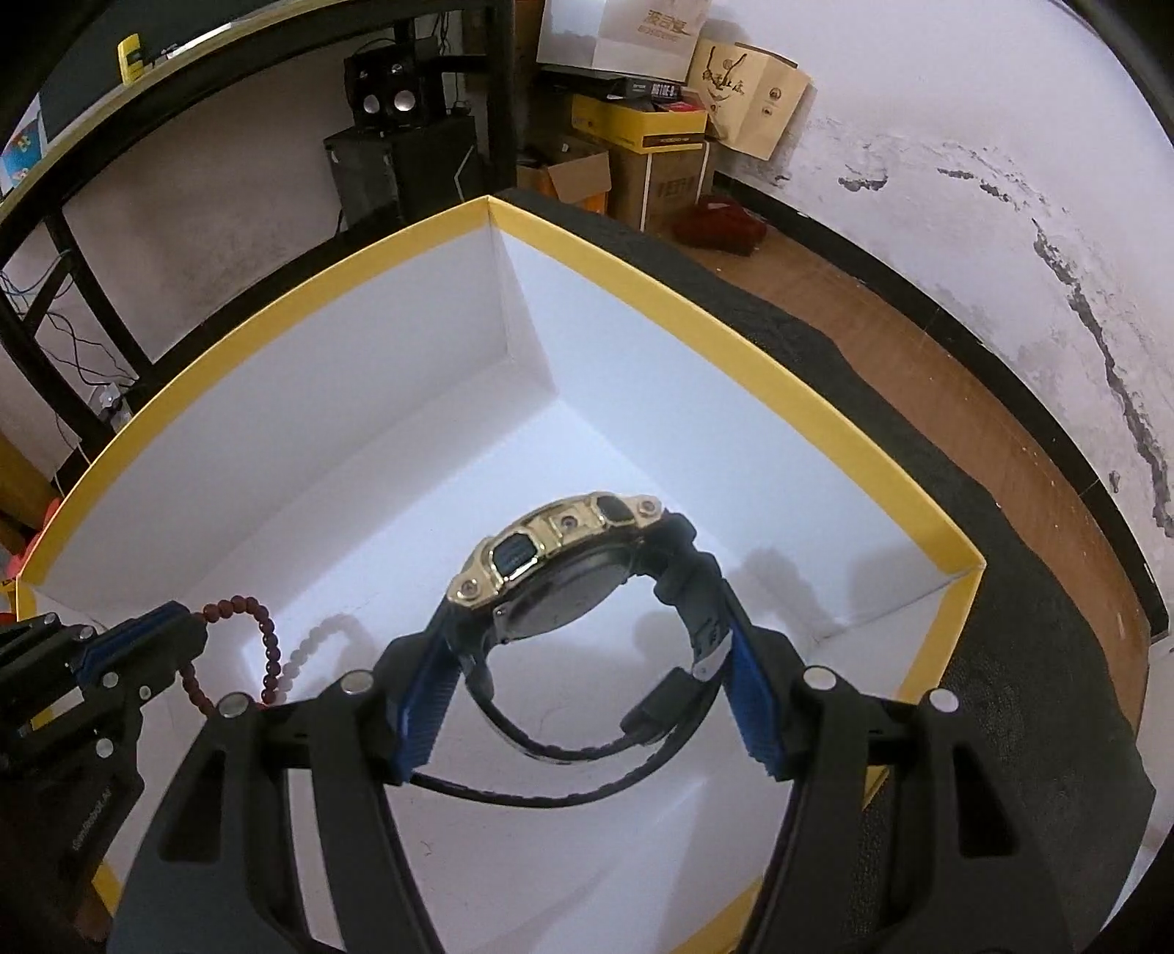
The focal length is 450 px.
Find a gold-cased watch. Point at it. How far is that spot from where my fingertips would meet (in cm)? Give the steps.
Where the fingertips would meet: at (594, 605), depth ≈ 12.9 cm
Gold-cased watch: at (503, 561), depth ≈ 9.3 cm
Ahead = object depth - fingertip depth = 9.3 - 12.9 = -3.6 cm
Right of the fingertips ≈ -1.9 cm
Down from the fingertips ≈ -2.0 cm
Total distance = sqrt(ahead^2 + right^2 + down^2) = sqrt((-3.6)^2 + (-1.9)^2 + (-2.0)^2) = 4.5 cm
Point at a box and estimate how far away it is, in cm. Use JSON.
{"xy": [658, 130], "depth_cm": 82.1}
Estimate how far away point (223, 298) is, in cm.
84.0
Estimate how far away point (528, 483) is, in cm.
22.5
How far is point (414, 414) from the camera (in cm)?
23.8
